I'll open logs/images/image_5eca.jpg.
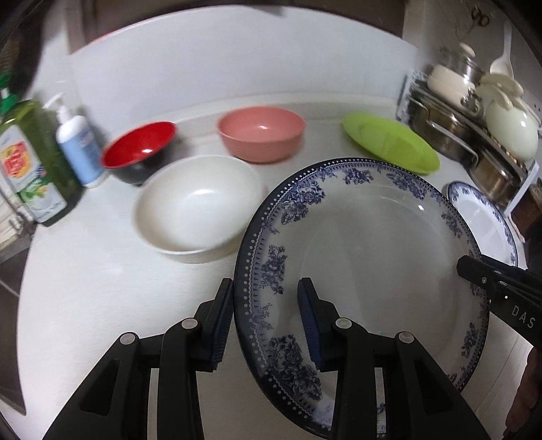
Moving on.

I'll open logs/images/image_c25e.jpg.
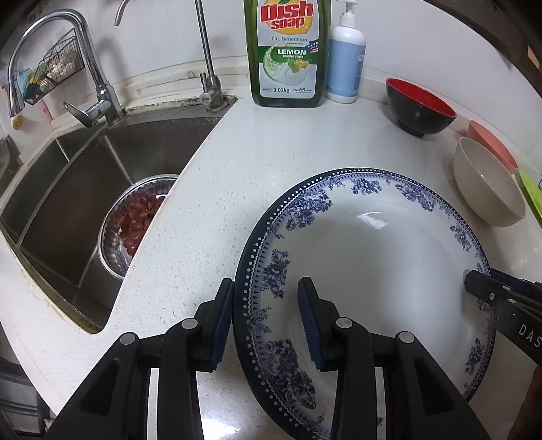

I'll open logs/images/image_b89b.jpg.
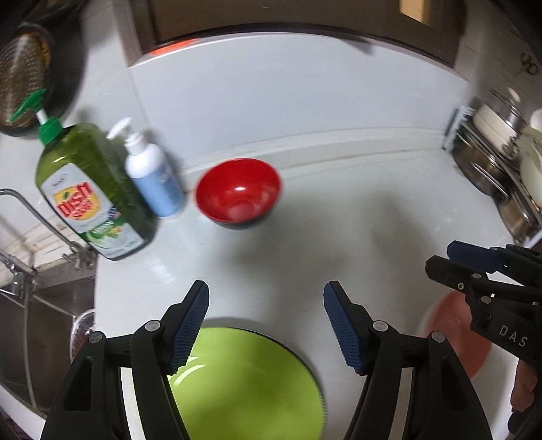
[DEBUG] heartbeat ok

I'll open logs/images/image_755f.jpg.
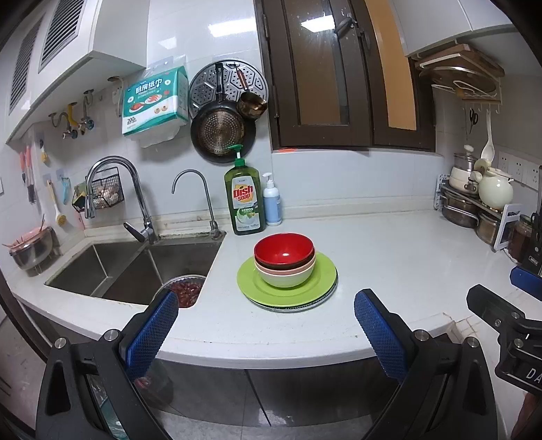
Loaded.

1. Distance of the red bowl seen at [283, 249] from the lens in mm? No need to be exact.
It's 476 millimeters away.
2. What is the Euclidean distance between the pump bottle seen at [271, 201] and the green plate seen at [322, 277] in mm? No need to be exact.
About 352 millimeters apart.
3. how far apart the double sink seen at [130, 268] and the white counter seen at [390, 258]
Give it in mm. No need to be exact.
approx 836 millimeters
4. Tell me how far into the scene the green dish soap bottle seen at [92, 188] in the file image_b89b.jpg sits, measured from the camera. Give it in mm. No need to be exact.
That's 184 millimeters.
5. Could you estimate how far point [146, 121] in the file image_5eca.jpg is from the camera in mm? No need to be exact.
About 311 millimeters.
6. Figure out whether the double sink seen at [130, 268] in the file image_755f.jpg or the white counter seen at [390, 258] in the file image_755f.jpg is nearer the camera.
The nearer one is the white counter.
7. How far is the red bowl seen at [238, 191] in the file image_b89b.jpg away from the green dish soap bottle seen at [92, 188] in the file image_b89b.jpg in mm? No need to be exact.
222 millimeters or so.
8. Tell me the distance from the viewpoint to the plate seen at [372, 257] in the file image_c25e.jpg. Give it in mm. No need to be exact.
I'd say 143 millimeters.
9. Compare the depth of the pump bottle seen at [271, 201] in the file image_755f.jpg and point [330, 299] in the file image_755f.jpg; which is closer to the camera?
Point [330, 299] in the file image_755f.jpg, it seems.
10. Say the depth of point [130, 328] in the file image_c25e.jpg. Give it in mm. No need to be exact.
About 115 millimeters from the camera.
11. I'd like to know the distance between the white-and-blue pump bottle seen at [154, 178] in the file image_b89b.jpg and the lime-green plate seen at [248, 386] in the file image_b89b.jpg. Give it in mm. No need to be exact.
roughly 294 millimeters
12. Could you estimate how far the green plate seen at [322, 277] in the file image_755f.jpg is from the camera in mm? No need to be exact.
Depth: 445 millimeters.
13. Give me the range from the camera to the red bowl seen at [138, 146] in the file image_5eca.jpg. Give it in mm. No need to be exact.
285 millimeters, roughly.
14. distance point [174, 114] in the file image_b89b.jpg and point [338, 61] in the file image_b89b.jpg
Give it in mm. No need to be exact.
They're about 267 millimeters apart.
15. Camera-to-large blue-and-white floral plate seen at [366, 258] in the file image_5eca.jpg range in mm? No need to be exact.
That's 140 millimeters.
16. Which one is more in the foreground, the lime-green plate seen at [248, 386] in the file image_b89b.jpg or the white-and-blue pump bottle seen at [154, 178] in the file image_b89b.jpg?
The lime-green plate is closest.
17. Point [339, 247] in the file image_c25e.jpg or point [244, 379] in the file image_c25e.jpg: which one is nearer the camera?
Point [244, 379] in the file image_c25e.jpg is nearer.
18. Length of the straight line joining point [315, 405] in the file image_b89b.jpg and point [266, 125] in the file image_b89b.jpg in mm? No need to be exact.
I'd say 400 millimeters.
